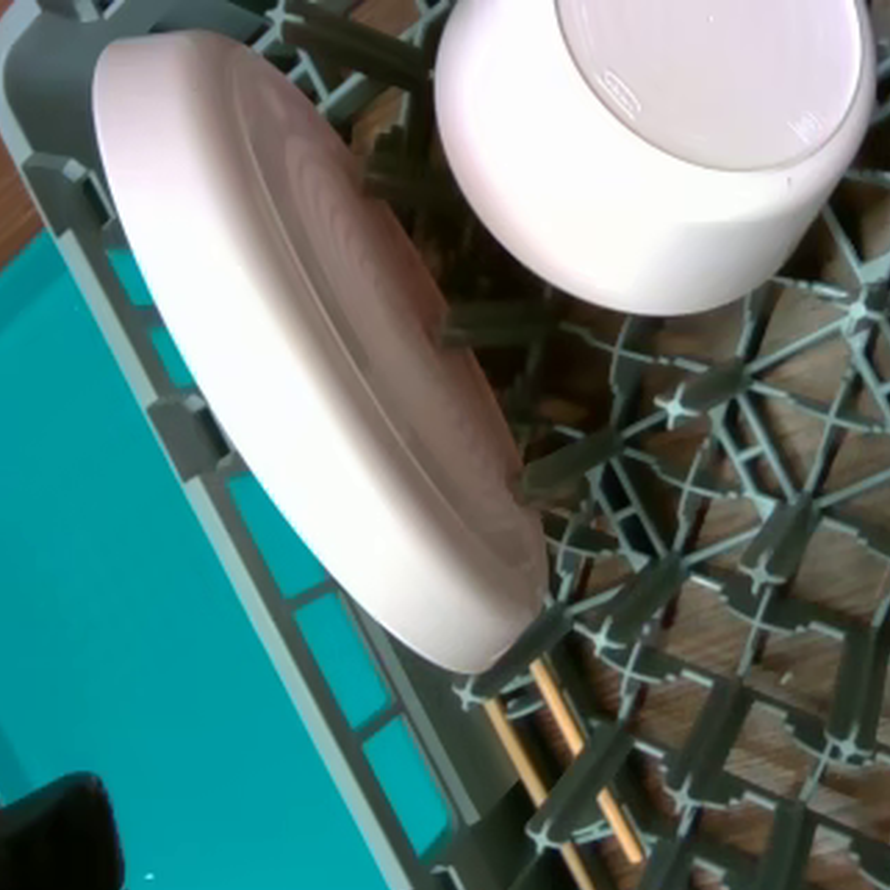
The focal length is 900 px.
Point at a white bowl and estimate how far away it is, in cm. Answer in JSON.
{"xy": [652, 120], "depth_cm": 20.5}
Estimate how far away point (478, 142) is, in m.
0.23
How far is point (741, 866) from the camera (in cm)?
35.7
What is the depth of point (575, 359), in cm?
34.0
